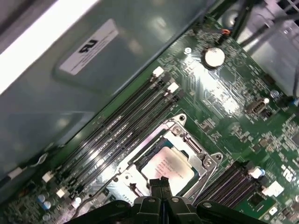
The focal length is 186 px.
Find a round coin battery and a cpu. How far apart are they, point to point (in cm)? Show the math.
Round coin battery: pixel (215, 56), depth ≈ 18.6 cm
Cpu: pixel (171, 168), depth ≈ 18.5 cm
Difference in the image plane ≈ 12.0 cm
Depth difference = 18.6 - 18.5 = 0.1 cm
Distance = sqrt(difference in the image plane^2 + depth difference^2) = sqrt(12.0^2 + 0.1^2) = 12.0 cm
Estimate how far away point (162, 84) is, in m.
0.180
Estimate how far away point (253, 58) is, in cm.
20.6
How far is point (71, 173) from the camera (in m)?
0.190
